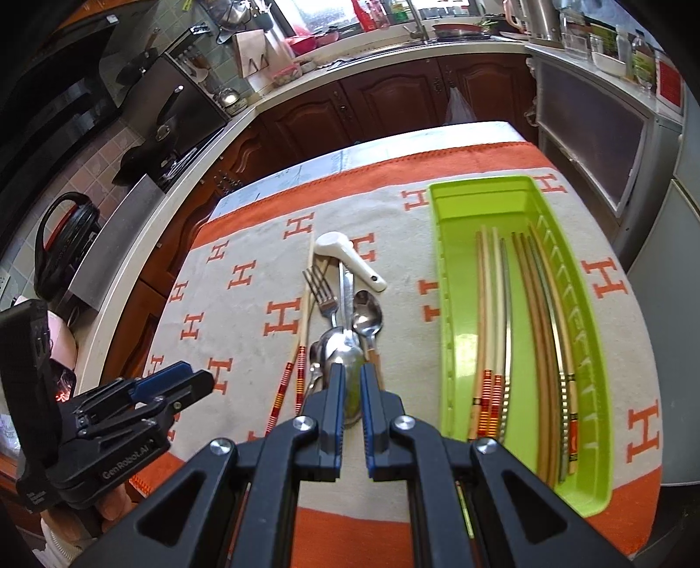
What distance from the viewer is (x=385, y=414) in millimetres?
86

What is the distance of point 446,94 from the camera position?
0.720 metres

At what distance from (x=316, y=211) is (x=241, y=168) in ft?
1.969

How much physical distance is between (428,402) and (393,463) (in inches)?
5.41

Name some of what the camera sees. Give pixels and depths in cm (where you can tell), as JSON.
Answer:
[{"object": "grey cabinet", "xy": [586, 140]}, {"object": "metal spoons", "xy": [368, 315], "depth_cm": 24.5}, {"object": "tray", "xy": [442, 284], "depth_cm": 18.8}]

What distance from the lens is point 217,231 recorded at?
1.571ft

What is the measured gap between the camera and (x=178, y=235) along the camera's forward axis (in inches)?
21.49

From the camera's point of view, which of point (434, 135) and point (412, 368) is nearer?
point (412, 368)

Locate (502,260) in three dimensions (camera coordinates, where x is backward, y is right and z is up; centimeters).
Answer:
(-22.3, 14.3, 3.9)

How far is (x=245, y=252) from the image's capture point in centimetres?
39.2

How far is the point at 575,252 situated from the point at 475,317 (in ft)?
0.456

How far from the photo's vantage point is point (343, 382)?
0.343ft

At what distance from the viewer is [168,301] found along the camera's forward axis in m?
0.425

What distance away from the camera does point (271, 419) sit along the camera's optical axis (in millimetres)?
230

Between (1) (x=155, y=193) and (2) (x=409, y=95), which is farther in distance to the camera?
(2) (x=409, y=95)

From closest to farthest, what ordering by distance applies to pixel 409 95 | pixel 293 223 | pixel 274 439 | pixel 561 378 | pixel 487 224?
pixel 274 439 < pixel 561 378 < pixel 487 224 < pixel 293 223 < pixel 409 95

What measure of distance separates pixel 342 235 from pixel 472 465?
27.8cm

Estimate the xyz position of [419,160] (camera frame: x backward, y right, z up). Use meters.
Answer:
(-0.359, 0.105, 0.215)
